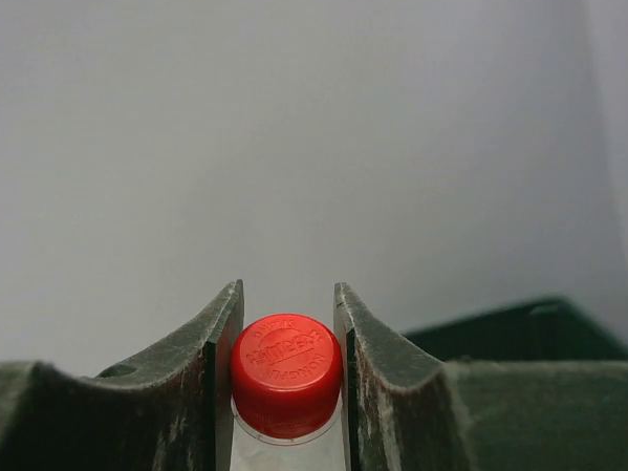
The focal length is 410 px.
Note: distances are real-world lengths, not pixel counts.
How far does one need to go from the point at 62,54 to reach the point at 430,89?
19.18 inches

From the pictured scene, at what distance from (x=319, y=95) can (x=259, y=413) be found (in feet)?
1.708

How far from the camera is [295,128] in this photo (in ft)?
1.877

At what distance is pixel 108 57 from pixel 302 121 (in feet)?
0.870

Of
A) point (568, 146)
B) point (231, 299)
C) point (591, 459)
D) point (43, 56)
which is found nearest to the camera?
point (591, 459)

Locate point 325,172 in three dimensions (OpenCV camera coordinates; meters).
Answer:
(0.016, -0.089, 0.588)

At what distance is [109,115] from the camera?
1.805 ft

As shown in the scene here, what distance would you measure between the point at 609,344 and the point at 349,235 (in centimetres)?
34.8

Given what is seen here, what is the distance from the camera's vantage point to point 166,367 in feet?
0.252

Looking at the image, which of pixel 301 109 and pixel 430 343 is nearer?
pixel 301 109

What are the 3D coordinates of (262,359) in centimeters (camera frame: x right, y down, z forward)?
(-1.3, 3.1, 10.3)

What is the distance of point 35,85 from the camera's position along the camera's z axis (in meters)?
0.536

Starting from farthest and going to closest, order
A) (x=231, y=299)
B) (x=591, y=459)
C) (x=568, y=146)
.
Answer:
(x=568, y=146)
(x=231, y=299)
(x=591, y=459)

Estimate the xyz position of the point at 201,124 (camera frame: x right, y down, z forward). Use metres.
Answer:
(-0.153, -0.151, 0.559)

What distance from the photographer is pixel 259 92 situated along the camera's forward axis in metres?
0.554

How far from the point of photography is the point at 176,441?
0.064 metres

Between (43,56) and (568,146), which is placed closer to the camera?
(43,56)

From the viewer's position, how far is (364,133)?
0.575 metres

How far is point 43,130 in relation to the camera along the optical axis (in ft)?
1.816

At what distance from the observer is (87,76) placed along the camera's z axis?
1.755 feet

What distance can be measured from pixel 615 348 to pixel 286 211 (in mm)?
443

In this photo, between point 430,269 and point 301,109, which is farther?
point 430,269

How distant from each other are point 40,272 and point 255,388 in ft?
2.130
